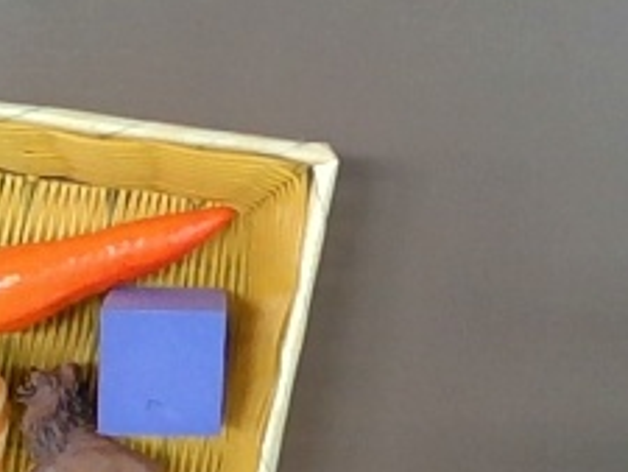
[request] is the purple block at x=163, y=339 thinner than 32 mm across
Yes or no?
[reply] No.
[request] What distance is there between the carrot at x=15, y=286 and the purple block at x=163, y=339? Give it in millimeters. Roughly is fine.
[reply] Approx. 81 mm.
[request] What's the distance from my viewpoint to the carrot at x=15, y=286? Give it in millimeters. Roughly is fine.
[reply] Approx. 533 mm.
